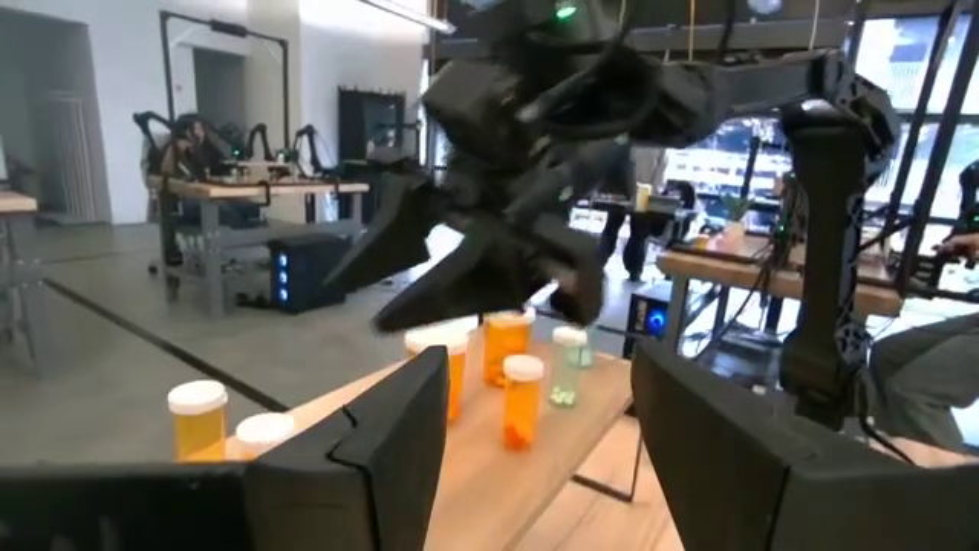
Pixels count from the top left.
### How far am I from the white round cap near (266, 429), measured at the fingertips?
The white round cap near (266, 429) is located 182 mm from the end effector's fingertips.

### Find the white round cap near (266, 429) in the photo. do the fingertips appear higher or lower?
In the photo, the fingertips appear higher than the white round cap near (266, 429).

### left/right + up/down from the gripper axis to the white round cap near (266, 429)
The sideways and vertical offset from the gripper's axis to the white round cap near (266, 429) is 120 mm left and 92 mm down.

